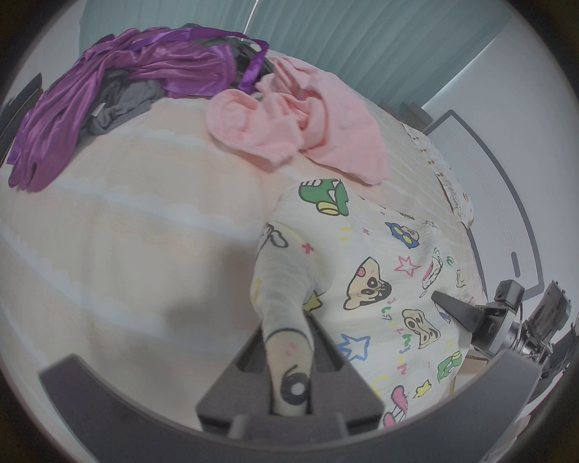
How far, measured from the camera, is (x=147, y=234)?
0.275 ft

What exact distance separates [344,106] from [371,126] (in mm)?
45

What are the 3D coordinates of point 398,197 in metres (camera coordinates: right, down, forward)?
(0.206, -0.064, 0.252)

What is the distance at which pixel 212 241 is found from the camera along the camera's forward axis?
0.102 m

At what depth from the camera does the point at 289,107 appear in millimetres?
143

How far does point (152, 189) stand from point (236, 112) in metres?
0.129

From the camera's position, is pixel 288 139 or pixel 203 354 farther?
pixel 288 139

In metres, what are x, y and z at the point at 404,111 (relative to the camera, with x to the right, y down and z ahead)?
(1.147, -1.189, 1.068)

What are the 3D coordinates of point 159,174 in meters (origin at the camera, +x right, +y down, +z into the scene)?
(-0.106, -0.047, 0.102)

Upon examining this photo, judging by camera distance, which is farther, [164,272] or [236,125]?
[236,125]

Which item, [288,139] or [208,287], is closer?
[208,287]

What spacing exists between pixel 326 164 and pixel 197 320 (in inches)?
7.85

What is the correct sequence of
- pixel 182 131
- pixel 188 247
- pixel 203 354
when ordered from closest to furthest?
pixel 203 354 → pixel 188 247 → pixel 182 131

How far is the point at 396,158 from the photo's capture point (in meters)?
0.361

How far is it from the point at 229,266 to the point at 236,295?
20 mm

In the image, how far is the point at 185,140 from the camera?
123 millimetres

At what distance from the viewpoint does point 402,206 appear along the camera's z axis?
0.243 metres

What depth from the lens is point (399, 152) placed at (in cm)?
41.7

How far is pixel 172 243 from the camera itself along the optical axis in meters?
0.090

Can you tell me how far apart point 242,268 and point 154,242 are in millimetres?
63

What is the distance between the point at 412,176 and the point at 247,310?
531 mm

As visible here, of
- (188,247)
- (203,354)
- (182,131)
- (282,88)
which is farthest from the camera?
(282,88)

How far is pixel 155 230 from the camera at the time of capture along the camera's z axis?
3.42 inches
